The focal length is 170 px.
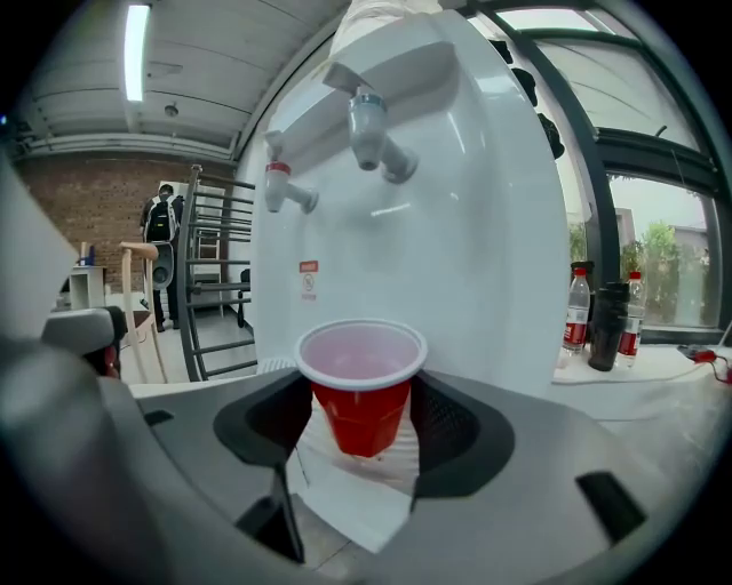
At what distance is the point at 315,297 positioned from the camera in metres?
0.176

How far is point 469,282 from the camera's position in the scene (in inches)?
3.65

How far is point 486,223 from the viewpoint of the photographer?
3.22 inches

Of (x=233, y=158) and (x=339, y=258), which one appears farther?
(x=233, y=158)

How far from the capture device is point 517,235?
7.0cm

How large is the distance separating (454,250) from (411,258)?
0.029 meters

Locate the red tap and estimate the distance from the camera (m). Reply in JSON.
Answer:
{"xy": [280, 187], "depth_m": 0.140}

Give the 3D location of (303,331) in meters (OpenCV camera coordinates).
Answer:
(-0.075, 0.050, 0.191)

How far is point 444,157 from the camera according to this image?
94 millimetres

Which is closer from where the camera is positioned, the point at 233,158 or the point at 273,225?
the point at 273,225

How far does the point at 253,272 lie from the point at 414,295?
204mm

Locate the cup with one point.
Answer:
[361,377]

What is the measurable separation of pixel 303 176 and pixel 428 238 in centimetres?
17.2

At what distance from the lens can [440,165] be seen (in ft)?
0.316

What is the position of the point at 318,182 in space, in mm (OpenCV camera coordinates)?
(-53, -116, 166)

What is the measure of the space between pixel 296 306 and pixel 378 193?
151 millimetres

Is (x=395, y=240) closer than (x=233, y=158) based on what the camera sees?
Yes

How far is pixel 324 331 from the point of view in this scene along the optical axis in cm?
9.5

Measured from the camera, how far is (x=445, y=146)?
92 mm
